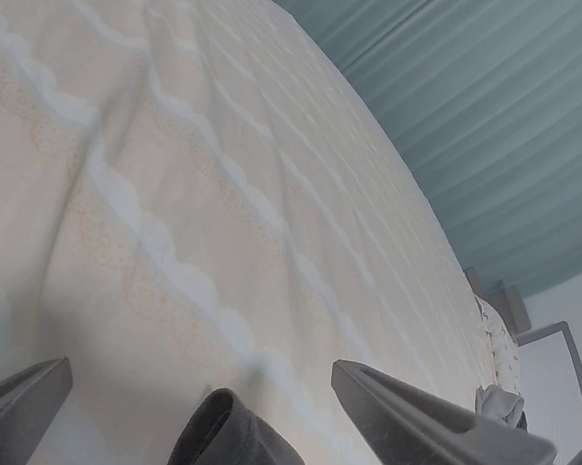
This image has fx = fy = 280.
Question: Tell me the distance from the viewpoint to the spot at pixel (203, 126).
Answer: Roughly 16.9 centimeters.

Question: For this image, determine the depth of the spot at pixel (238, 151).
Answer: It's 18.8 centimeters away.

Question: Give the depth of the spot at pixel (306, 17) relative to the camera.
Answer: It's 125.2 centimeters away.

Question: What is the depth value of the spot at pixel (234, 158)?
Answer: Its depth is about 18.0 centimeters.

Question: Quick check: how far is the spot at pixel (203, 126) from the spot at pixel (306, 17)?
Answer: About 148.2 centimeters apart.

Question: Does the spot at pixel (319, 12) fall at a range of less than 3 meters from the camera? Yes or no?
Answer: yes

